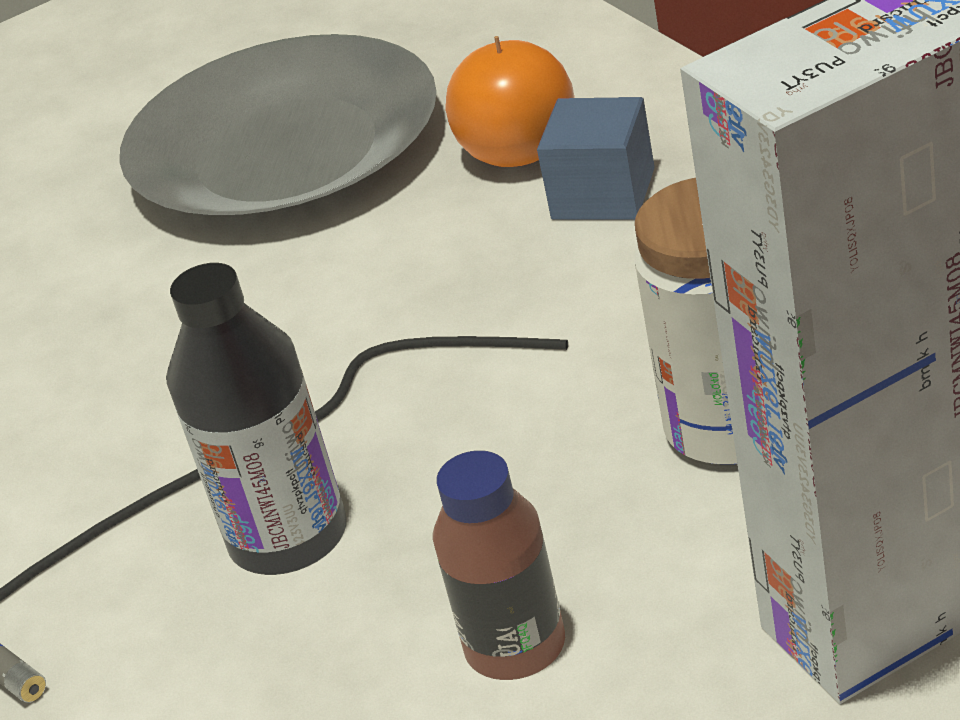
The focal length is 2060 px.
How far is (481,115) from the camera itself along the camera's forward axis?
115.9cm

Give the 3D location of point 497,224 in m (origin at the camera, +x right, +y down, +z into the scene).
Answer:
(0.010, -0.076, 1.159)

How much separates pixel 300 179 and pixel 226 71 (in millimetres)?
127

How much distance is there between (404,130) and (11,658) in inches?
16.90

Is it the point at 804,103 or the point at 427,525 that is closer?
the point at 804,103

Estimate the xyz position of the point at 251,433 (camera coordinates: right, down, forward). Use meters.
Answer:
(-0.101, 0.033, 0.915)

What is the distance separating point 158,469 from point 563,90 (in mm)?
320

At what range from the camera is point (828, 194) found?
699 mm

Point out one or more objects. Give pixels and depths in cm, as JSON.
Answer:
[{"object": "block", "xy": [596, 158], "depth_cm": 111.6}]

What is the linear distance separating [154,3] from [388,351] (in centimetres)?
47.4

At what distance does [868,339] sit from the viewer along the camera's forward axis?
745 millimetres

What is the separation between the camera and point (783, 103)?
684 mm

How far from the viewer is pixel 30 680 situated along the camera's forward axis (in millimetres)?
927

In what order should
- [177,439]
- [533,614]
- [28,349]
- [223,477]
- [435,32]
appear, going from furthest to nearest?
[435,32] → [28,349] → [177,439] → [223,477] → [533,614]

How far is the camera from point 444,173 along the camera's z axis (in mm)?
1210

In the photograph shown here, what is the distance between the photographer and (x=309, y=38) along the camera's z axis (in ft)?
4.32

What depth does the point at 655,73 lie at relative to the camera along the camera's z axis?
1.25m

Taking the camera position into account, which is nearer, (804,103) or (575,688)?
(804,103)
